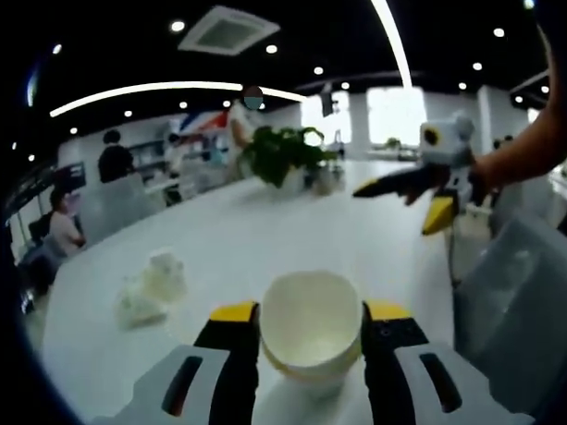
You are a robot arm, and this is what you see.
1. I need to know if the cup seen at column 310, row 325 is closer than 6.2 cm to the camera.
No.
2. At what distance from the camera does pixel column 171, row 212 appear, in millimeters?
Roughly 871 mm from the viewpoint.
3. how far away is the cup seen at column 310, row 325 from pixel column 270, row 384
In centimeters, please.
Somewhere around 13.3 cm.
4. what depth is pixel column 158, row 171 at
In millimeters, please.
I'd estimate 4201 mm.
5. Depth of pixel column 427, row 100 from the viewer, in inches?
Estimated at 132.9 in.
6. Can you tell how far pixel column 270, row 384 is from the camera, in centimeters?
Depth: 14.4 cm.
